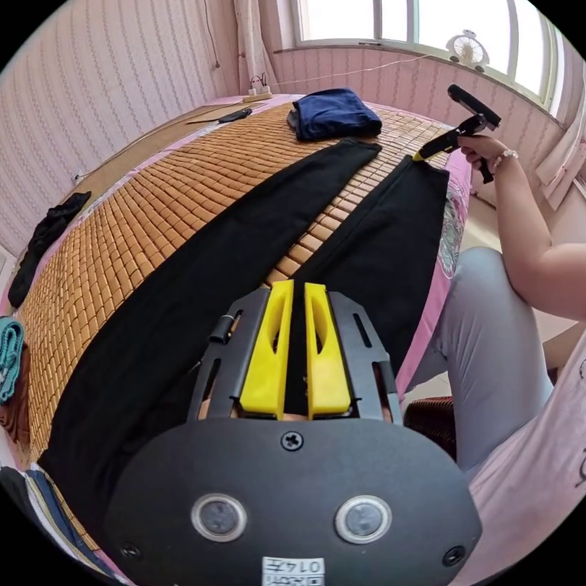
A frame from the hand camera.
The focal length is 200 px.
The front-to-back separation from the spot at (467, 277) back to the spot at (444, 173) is 12 cm.
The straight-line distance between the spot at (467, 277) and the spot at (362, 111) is 72 cm.
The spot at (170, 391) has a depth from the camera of 24 cm.
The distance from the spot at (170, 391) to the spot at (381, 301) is 33 cm.
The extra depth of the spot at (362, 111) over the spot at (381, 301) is 28 cm.
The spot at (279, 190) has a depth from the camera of 44 cm.
